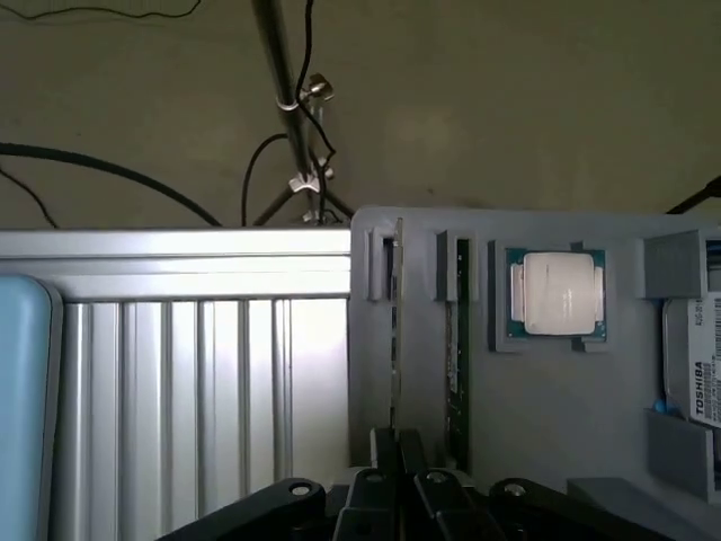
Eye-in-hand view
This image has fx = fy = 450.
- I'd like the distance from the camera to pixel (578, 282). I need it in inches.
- 8.8 in
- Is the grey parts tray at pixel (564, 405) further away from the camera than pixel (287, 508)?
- Yes
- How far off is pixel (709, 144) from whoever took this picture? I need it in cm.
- 118.2 cm
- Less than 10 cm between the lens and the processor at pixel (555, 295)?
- No
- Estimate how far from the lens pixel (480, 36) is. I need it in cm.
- 116.9 cm
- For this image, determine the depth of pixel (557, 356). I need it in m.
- 0.234 m
